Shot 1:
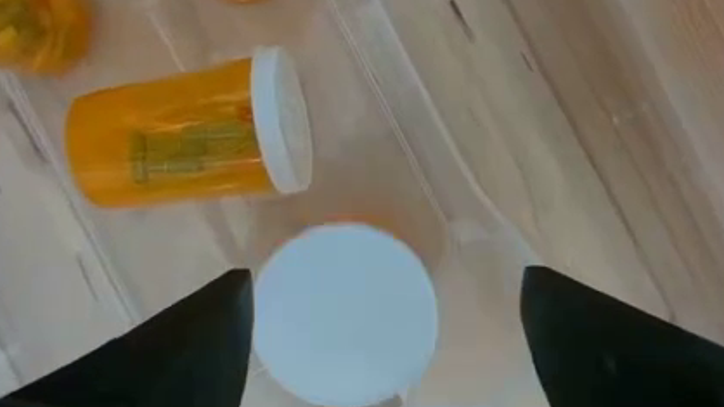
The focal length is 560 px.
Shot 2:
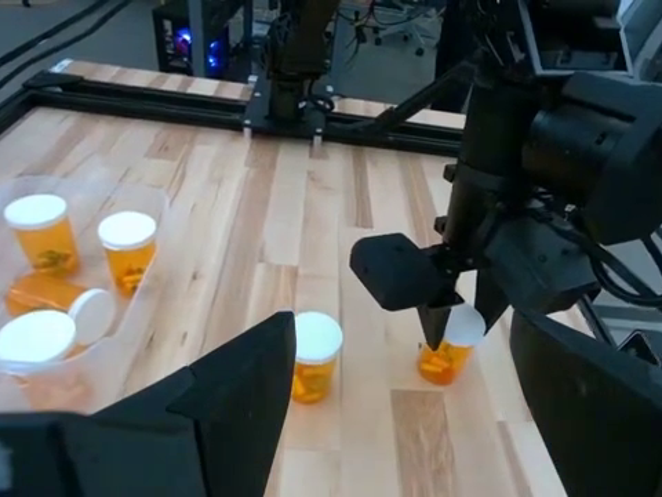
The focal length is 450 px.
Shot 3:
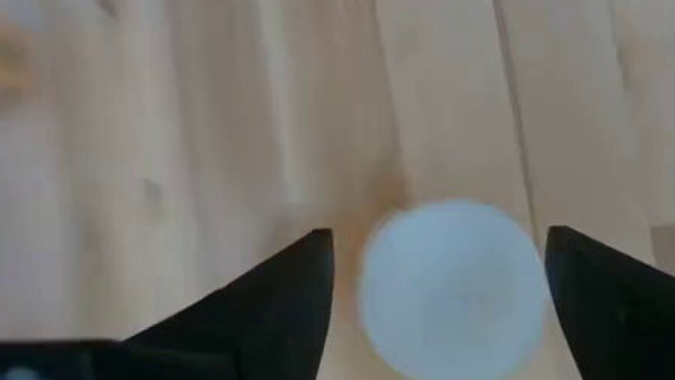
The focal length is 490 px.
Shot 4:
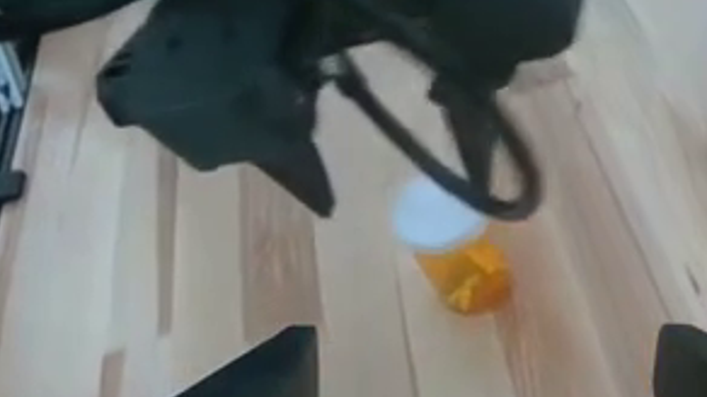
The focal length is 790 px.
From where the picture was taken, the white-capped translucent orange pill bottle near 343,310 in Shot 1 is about 13.3cm away.
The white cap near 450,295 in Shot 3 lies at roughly 11.7cm from the camera.
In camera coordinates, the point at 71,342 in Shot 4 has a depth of 47.4cm.
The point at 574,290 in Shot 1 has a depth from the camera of 9.4cm.
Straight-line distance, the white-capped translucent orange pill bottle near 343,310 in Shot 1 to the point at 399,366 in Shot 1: 1.9cm.
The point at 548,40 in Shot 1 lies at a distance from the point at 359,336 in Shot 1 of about 12.6cm.
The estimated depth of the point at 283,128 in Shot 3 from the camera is 18.8cm.
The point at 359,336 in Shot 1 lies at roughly 13.3cm from the camera.
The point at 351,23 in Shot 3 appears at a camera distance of 18.4cm.
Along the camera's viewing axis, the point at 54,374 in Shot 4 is 46.2cm out.
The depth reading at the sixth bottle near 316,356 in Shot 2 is 32.3cm.
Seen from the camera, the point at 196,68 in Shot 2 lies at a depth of 214.5cm.
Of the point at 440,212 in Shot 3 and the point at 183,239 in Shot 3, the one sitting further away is the point at 183,239 in Shot 3.
